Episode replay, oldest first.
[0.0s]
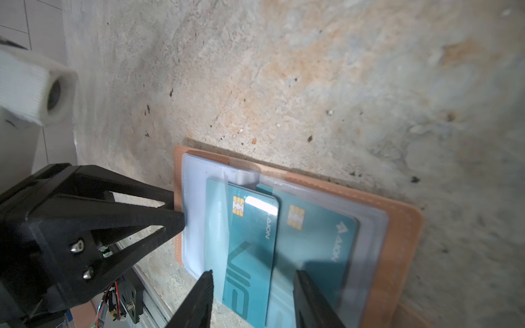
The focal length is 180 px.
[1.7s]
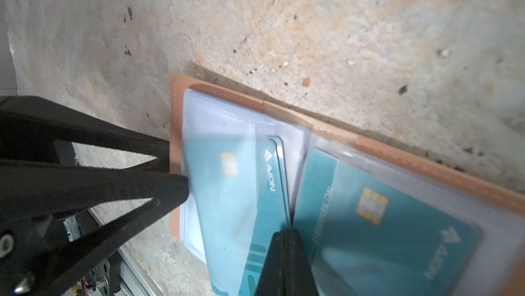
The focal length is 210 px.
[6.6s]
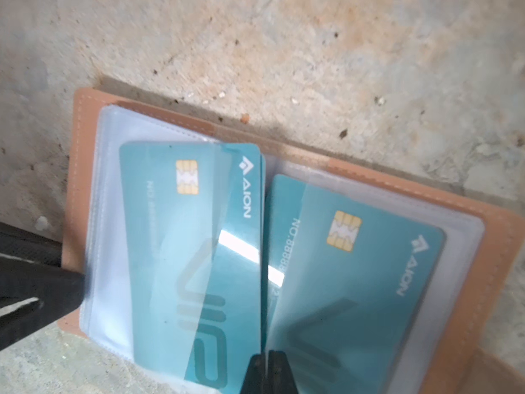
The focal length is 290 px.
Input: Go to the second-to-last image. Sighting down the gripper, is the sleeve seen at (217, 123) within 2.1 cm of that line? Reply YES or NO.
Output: NO
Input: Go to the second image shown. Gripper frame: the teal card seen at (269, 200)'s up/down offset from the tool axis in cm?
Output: up by 1.4 cm
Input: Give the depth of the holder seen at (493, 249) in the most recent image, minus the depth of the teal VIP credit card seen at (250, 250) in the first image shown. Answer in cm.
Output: -3.1 cm
